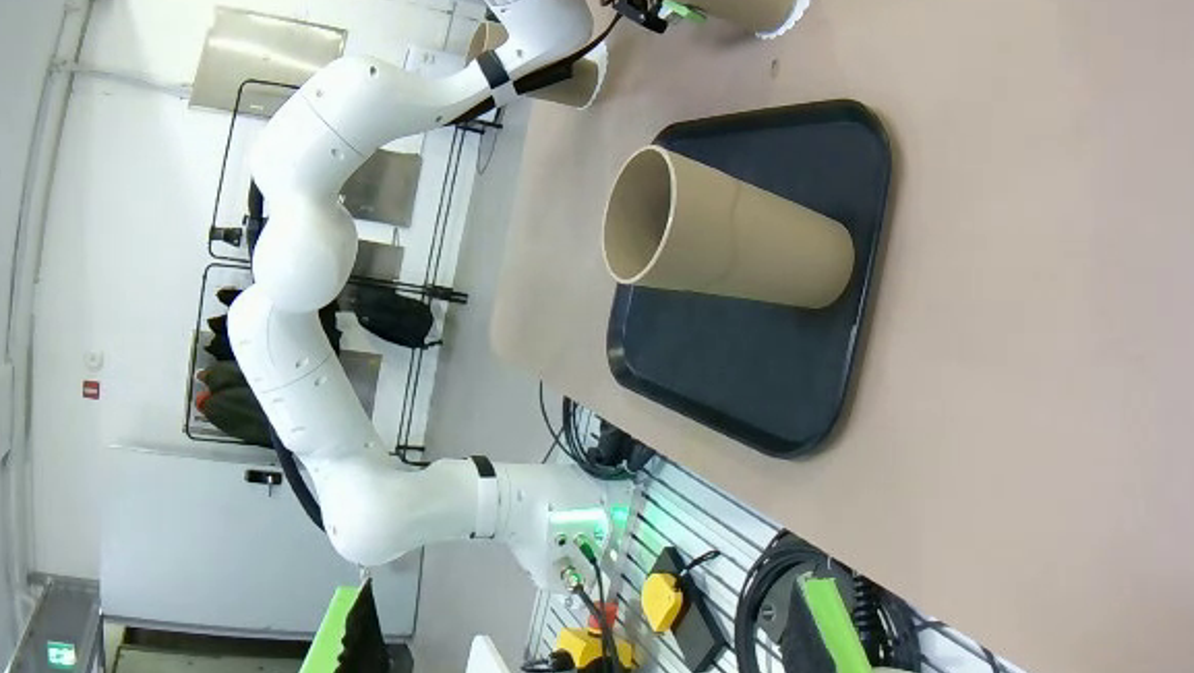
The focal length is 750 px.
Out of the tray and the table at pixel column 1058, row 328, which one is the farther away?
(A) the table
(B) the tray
B
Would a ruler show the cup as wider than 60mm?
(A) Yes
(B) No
A
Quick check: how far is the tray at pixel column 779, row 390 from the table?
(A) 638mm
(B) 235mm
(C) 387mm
B
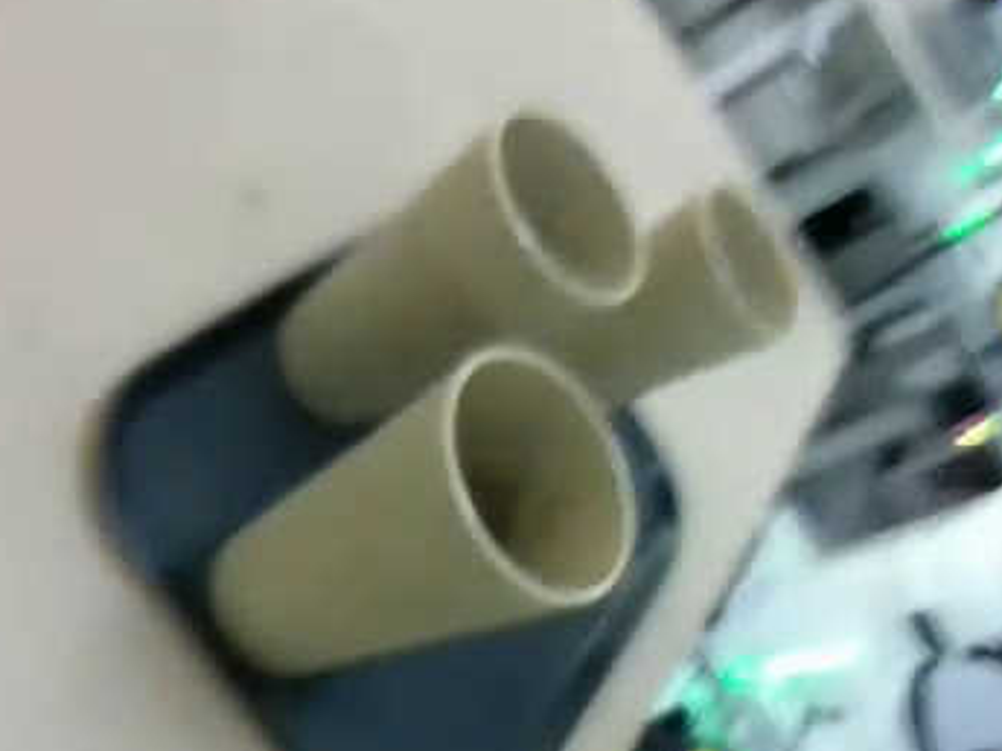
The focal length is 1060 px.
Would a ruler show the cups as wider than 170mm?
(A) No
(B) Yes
A
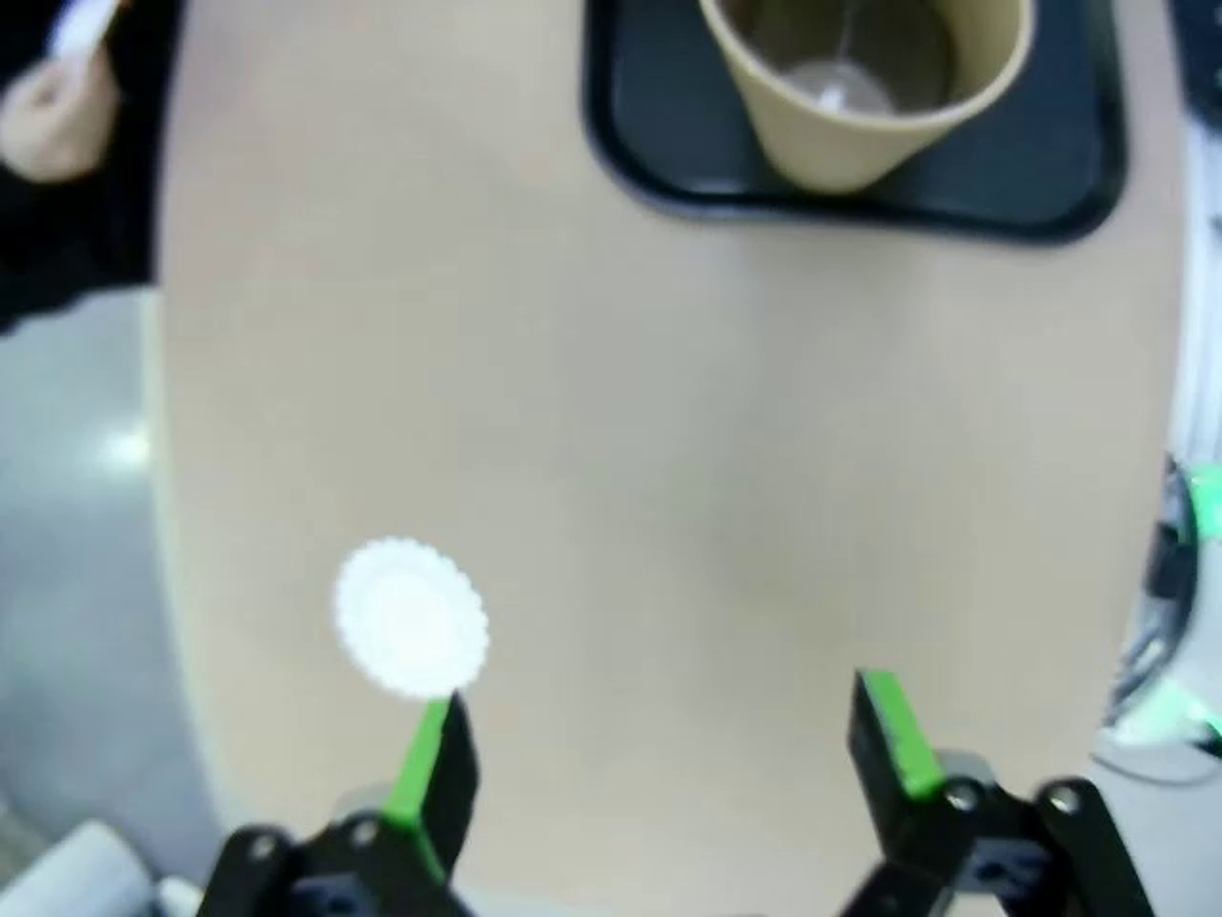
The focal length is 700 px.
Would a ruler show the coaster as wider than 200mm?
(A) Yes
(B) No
B
